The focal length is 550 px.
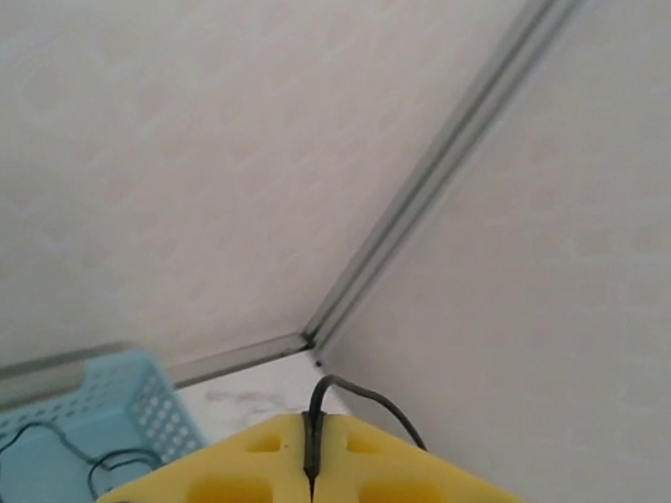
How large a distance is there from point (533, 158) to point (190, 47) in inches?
15.17

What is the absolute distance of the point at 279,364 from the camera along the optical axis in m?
0.70

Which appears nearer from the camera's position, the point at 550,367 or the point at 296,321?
the point at 550,367

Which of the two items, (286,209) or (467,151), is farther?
(467,151)

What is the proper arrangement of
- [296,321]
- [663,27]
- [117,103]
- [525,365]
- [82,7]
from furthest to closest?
[296,321] > [525,365] > [663,27] > [117,103] > [82,7]

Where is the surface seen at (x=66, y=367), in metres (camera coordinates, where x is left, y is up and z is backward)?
(0.228, -0.098, -0.448)

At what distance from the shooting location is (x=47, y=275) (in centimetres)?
39.6

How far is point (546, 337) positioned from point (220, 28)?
451 mm

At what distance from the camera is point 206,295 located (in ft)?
1.84

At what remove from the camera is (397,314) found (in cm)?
71.8

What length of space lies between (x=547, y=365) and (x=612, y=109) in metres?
0.26

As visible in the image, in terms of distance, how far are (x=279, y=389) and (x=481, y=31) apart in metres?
0.45

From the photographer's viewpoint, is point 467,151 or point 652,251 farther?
point 467,151

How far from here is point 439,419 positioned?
27.06 inches

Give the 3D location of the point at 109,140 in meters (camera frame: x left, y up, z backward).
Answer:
(0.143, 0.070, -0.343)

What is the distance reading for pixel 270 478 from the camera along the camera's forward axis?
0.07m

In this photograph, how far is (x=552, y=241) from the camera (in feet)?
1.89

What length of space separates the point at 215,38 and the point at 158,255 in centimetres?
19.8

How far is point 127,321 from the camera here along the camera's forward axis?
506 millimetres

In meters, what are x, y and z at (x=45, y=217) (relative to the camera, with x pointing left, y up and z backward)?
(0.193, 0.022, -0.356)

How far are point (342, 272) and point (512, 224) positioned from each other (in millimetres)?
231

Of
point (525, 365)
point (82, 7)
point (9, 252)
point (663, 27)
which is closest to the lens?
point (82, 7)

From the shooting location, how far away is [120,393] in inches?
20.00
